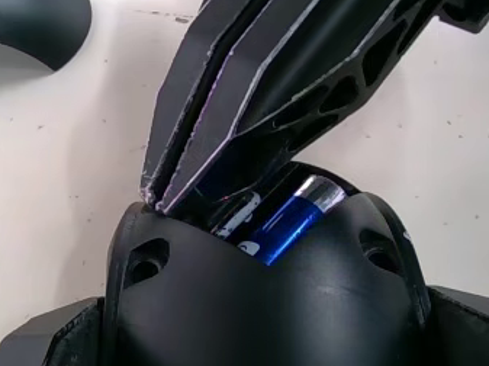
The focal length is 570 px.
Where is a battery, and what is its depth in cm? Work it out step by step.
Location: (318, 195)
Edges: (254, 256), (332, 182)
Size in the image = √((332 - 254)² + (256 - 182)²) = 108 px
Real size ≈ 1.8 cm
Distance = focal length · real size / size in the image = 570 · 1.8 / 108 = 9.5 cm
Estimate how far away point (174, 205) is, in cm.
10.1
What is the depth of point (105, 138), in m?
0.147
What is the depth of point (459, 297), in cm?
8.9
